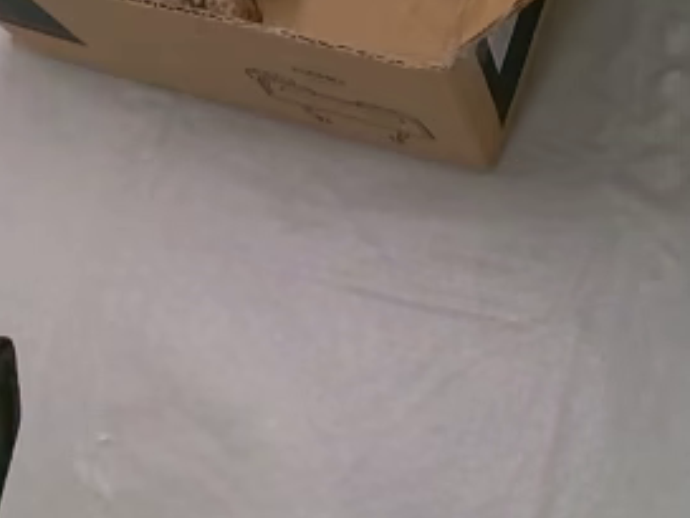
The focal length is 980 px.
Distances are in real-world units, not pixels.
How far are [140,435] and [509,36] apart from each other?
0.178 meters

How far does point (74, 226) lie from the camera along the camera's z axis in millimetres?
355

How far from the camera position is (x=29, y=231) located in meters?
0.359

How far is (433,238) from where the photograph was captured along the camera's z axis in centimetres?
32.4

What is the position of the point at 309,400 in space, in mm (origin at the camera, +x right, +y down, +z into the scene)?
(-12, 46, 322)

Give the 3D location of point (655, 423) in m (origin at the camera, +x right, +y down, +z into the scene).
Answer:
(0.091, 0.048, 0.297)

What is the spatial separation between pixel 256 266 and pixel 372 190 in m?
0.047

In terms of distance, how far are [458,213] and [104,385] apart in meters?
0.135

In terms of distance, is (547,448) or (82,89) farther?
(82,89)

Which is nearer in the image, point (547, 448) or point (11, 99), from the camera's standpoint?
point (547, 448)

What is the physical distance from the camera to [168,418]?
0.331 meters

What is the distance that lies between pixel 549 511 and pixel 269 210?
0.133 meters

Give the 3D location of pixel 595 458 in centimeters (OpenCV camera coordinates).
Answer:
(7.4, 5.9, 29.8)

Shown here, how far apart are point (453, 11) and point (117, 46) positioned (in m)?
0.115

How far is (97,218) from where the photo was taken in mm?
354

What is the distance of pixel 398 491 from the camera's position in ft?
1.014

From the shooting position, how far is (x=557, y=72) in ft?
1.069

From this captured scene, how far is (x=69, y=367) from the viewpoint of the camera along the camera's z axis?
13.51 inches

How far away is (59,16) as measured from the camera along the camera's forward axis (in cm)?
31.1

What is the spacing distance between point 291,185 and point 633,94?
4.60 inches
